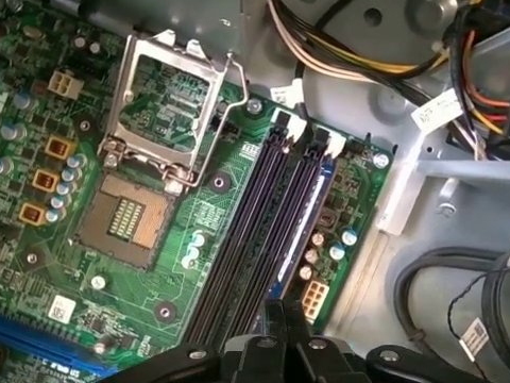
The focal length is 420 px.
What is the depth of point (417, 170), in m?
0.219
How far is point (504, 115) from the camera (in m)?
0.201
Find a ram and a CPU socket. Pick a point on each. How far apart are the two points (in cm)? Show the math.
Ram: pixel (305, 216), depth: about 20.9 cm
CPU socket: pixel (131, 216), depth: about 21.8 cm
Offset across the image: about 8.9 cm
Depth offset = 21.8 - 20.9 = 0.9 cm
Total distance = sqrt(offset across the image^2 + depth offset^2) = sqrt(8.9^2 + 0.9^2) = 8.9 cm
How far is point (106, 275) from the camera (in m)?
0.220
